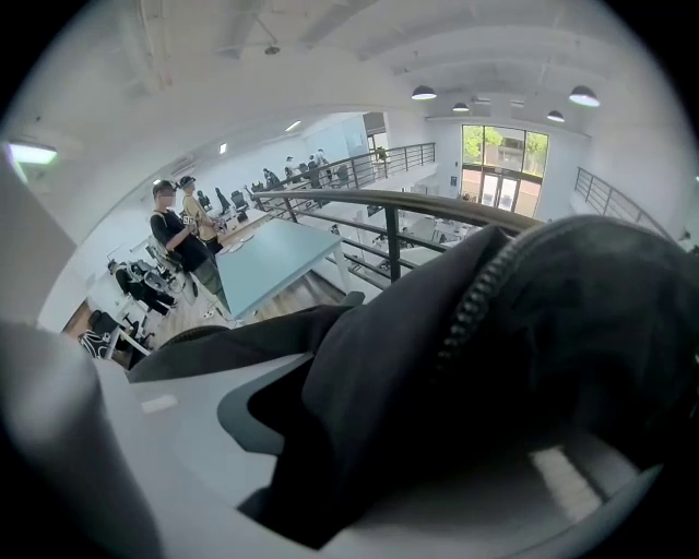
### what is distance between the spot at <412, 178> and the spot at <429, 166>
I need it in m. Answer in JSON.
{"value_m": 1.29}

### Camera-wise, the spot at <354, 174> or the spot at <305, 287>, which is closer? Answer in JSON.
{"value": "spot at <305, 287>"}

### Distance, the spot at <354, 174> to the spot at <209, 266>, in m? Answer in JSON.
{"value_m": 4.15}

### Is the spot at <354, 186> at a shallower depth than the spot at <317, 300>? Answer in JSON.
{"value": false}

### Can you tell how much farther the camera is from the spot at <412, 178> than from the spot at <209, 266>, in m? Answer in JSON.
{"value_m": 3.90}

